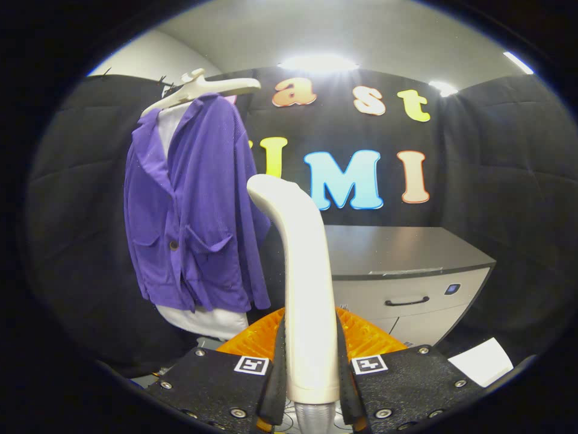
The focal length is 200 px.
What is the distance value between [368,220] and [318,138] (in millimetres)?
507

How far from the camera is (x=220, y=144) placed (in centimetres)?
37.2

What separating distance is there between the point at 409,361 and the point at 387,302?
363 mm

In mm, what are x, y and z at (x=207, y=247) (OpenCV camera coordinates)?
(-168, 69, 376)

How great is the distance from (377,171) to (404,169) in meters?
0.15

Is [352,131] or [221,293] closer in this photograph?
[221,293]

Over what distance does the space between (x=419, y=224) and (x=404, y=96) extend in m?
0.85

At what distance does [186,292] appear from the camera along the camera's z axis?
0.37m

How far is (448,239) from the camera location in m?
0.45

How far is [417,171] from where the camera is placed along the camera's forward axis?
813mm

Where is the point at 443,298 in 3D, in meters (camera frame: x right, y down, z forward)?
(0.361, 0.220, 0.323)

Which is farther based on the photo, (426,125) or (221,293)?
(426,125)

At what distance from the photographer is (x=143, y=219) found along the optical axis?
39.6cm

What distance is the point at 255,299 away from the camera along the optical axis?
17.29 inches

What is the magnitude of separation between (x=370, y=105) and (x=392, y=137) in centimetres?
23.1

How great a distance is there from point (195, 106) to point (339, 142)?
2.267ft

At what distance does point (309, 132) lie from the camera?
0.86 meters

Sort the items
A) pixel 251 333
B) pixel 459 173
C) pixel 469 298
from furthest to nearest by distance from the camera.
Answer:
1. pixel 459 173
2. pixel 469 298
3. pixel 251 333

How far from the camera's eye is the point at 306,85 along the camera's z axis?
0.83 metres

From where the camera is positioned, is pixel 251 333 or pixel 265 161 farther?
pixel 265 161

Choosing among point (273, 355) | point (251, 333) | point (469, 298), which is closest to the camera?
point (273, 355)

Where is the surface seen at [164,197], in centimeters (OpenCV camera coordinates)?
(-27.7, -5.2, 37.4)

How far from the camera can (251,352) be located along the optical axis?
0.250 feet
